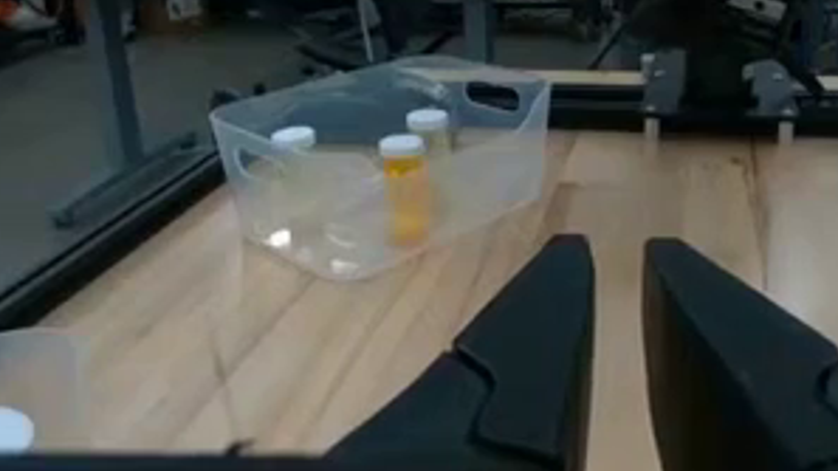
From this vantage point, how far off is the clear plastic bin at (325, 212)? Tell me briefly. The distance from the camera to the clear plastic bin at (325, 212) is 53.5 centimetres.
